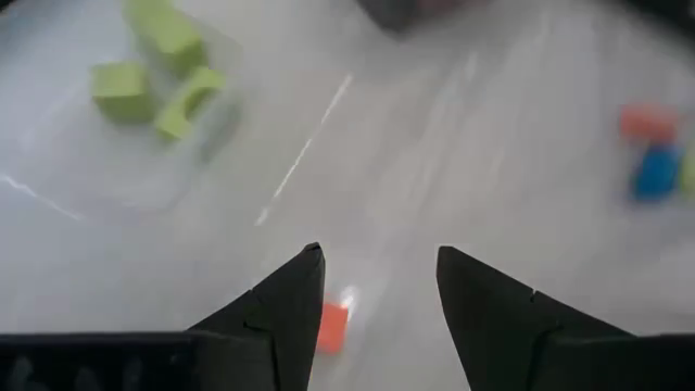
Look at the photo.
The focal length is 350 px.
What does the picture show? A black gripper hovers over a pale, shiny surface with a few colourful blocks scattered on it.
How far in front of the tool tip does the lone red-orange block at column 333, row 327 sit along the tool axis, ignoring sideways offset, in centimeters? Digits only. 8.5
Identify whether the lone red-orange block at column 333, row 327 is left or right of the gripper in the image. left
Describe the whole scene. Two black gripper fingers reach in from the bottom edge, with a red-orange block between them near the left finger. Yellow-green blocks sit at the upper left on something clear, and red, blue and yellow-green pieces are grouped at the right edge. The surface is pale and shiny, and a dark blurry object is partly visible at the top.
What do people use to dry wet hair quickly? A hair dryer
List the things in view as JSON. ["black gripper fingers", "red-orange block", "yellow-green blocks", "red piece at right", "blue piece at right", "yellow-green piece at right edge", "dark blurry object at top", "pale shiny surface"]
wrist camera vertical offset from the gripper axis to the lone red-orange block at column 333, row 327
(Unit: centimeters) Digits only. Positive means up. -9.7
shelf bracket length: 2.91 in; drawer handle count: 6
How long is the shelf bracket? The shelf bracket is 2.91 in long.
